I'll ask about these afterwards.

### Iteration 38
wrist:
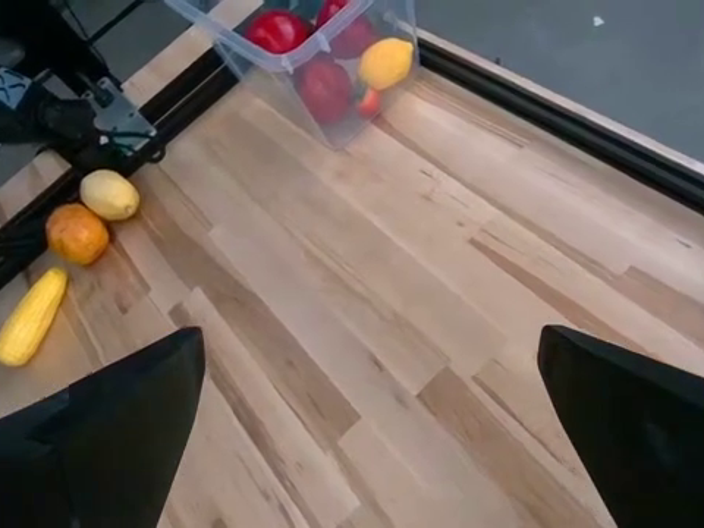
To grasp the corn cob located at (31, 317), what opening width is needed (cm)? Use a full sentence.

The corn cob located at (31, 317) is roughly 4.3 cm across.


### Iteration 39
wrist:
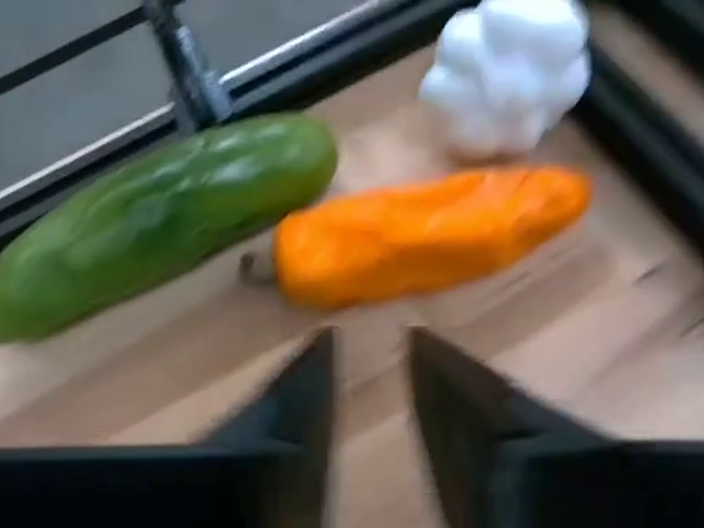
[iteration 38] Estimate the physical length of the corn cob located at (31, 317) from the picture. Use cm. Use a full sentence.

The estimate for the length of the corn cob located at (31, 317) is 12.0 cm.

